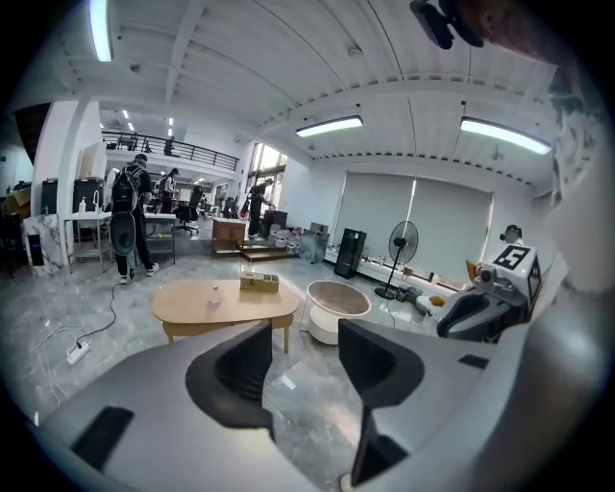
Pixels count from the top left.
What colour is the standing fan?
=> The standing fan is black.
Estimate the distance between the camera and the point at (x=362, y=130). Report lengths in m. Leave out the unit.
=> 2.30
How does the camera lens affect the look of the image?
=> Wide fisheye distortion with dark corners
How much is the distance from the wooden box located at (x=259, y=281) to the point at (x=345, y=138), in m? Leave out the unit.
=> 3.42
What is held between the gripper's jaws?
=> Nothing, the jaws are empty
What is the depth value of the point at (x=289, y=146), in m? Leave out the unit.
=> 3.59
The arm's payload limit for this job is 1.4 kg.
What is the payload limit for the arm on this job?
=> 1.4 kg
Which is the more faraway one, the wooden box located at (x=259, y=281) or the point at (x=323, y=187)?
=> point at (x=323, y=187)
